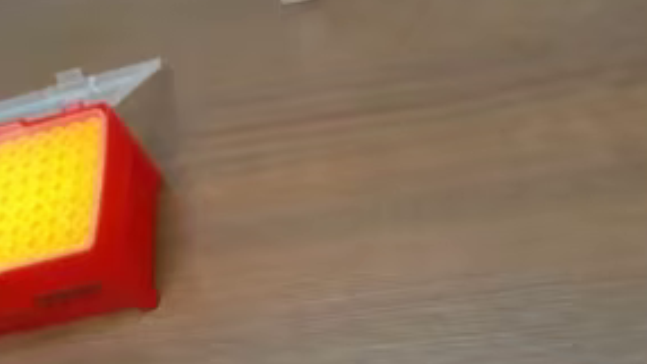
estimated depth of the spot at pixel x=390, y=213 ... 353 mm
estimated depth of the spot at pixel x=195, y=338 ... 344 mm
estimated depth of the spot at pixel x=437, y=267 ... 330 mm
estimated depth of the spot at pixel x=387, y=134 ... 379 mm
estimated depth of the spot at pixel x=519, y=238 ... 327 mm
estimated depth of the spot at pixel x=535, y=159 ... 347 mm
